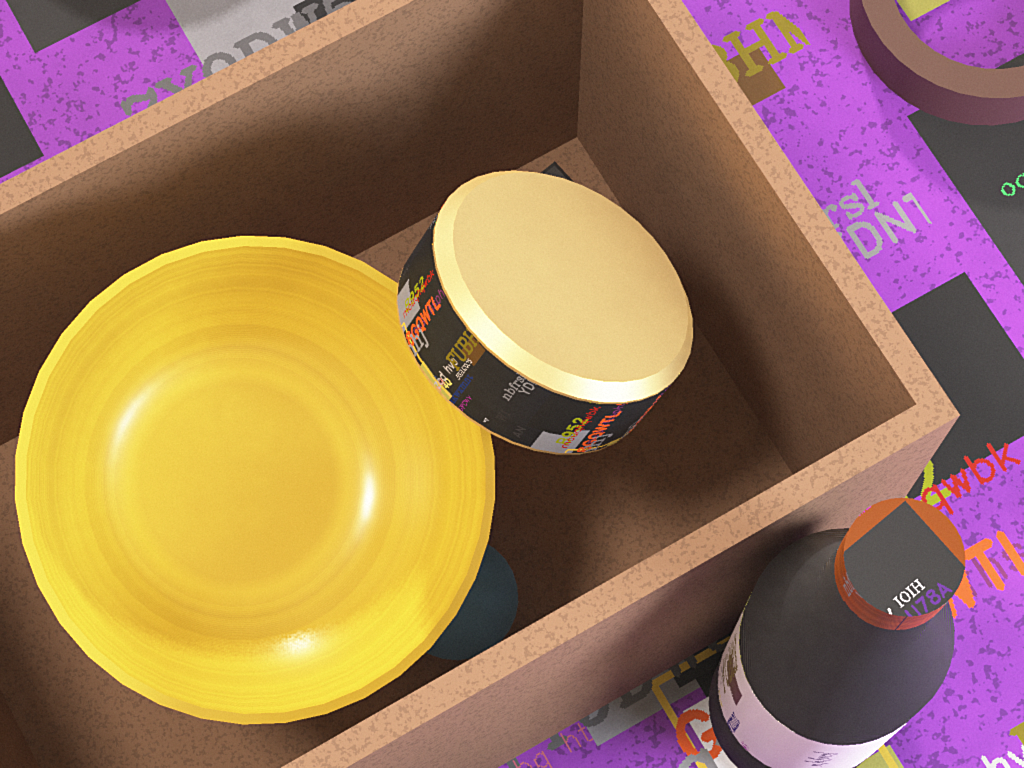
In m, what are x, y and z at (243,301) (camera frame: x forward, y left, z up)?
(0.635, 0.081, 0.025)

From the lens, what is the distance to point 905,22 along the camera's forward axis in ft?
2.603

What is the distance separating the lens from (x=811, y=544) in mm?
601

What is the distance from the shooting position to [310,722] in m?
0.737

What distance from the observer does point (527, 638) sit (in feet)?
1.891

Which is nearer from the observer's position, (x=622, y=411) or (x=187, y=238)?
(x=622, y=411)

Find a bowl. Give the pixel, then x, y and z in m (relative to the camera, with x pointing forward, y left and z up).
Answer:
[249, 483], at (0.644, 0.080, -0.030)

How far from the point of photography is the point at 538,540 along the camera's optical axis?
0.756 meters

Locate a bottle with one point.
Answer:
[840, 641]

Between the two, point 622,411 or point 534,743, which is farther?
point 534,743

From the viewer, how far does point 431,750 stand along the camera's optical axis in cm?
61.9

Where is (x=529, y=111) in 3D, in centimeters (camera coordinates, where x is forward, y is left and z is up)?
(75.7, -0.6, 9.8)

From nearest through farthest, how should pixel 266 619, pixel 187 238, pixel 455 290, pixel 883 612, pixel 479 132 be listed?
pixel 883 612
pixel 455 290
pixel 266 619
pixel 187 238
pixel 479 132

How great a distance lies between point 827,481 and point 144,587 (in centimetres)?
20.4

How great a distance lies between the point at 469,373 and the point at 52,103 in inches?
11.54

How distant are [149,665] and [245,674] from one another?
30 mm

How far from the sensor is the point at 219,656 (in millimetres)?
625

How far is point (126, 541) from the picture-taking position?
24.80 inches

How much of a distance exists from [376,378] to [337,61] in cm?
9.8
